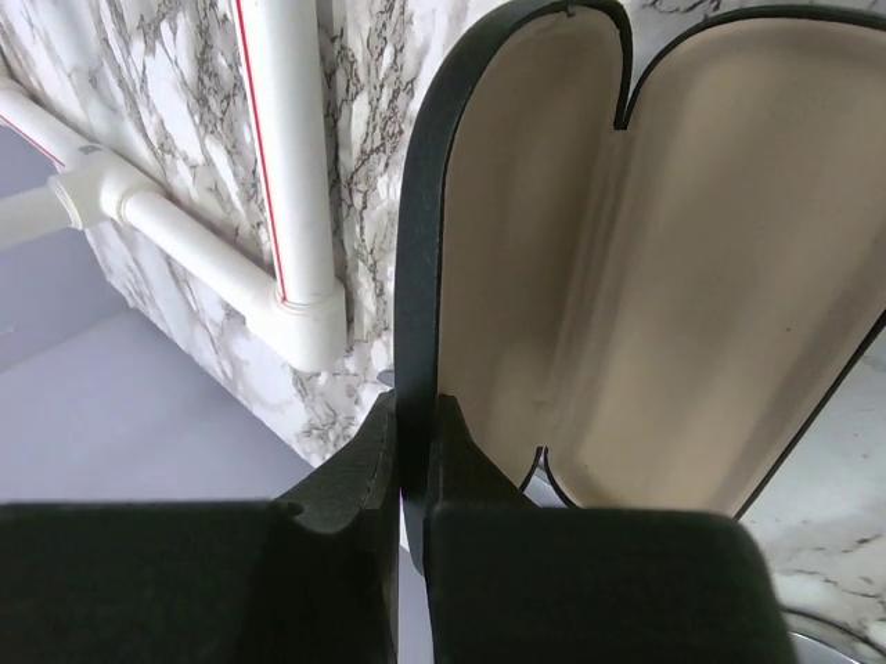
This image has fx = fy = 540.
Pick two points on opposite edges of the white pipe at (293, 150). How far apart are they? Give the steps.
Actual size ~ 2.3 cm
Edges: (259, 153), (324, 148)
Apparent size = sqrt((324 - 259)**2 + (153 - 148)**2) = 65 px
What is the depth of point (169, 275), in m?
0.424
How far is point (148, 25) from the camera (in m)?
0.253
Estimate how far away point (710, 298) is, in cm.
13.3
